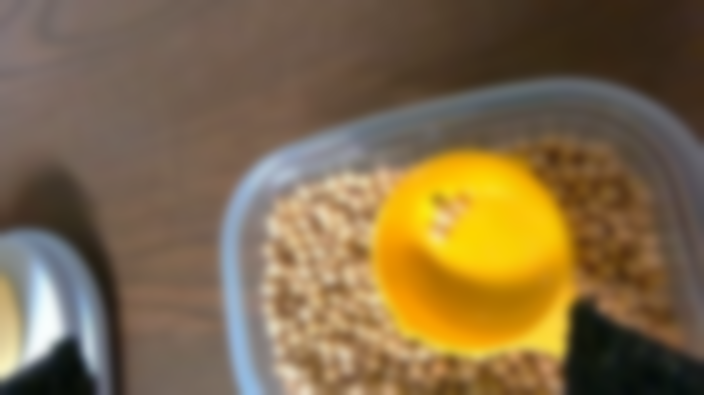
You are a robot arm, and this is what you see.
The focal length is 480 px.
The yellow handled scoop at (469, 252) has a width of 2.5 inches.
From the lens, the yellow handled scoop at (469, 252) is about 6.9 inches away.
